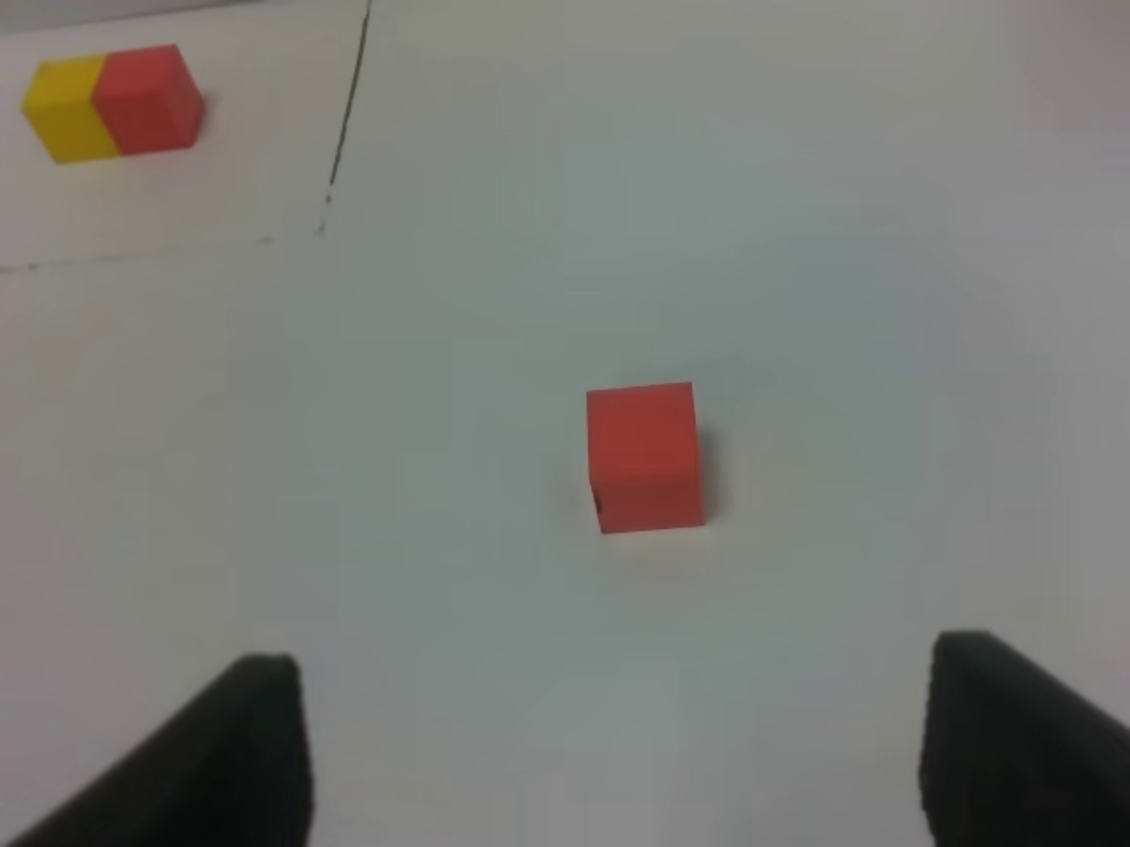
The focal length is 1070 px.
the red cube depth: 14 inches
